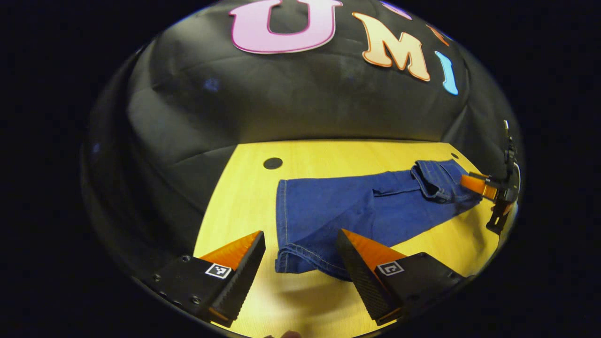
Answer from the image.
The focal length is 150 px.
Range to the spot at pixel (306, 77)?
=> 13.0 inches.
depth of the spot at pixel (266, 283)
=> 6.7 inches.
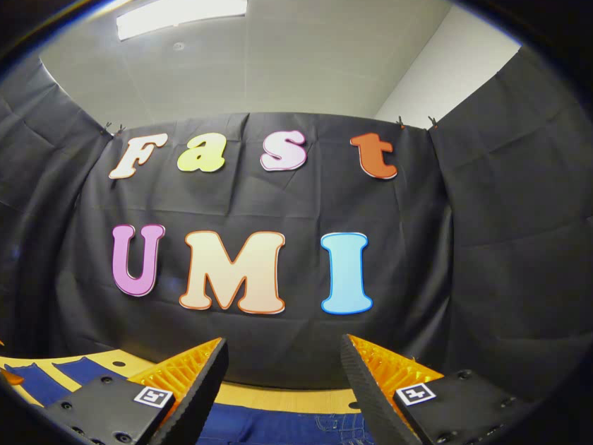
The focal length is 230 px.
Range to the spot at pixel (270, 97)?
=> 68.0 inches.
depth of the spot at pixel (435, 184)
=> 30.5 inches.
